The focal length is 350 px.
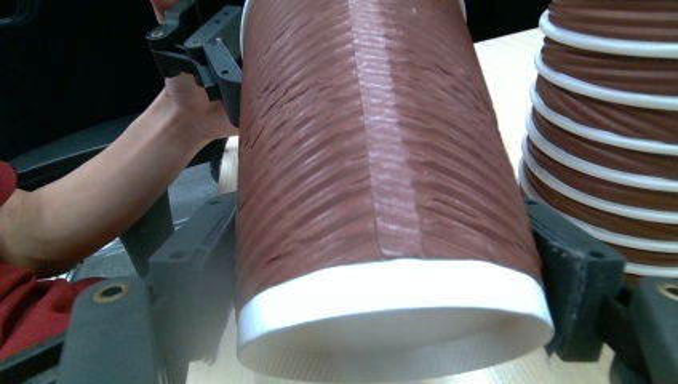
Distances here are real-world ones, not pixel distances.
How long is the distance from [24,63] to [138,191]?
309 mm

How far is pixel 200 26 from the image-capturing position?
175mm

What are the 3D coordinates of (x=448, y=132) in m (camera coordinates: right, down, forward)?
(0.019, -0.010, 0.060)

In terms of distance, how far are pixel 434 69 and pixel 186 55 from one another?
0.418ft

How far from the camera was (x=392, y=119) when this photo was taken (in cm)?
5.8

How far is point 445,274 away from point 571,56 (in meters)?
0.11

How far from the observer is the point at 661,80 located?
0.329ft

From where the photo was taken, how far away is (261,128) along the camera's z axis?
2.71 inches

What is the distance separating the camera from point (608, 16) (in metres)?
0.10

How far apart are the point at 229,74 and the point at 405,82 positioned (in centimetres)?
9.1

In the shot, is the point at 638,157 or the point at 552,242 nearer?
the point at 552,242

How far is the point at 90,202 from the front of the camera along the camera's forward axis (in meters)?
0.28

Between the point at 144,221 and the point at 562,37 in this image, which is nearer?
the point at 562,37

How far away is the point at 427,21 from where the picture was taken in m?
0.07

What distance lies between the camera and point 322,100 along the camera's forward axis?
62 mm

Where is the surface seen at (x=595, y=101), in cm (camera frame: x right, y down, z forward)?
(8.7, -3.0, 11.6)

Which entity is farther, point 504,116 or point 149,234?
point 149,234

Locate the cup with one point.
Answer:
(360, 160)
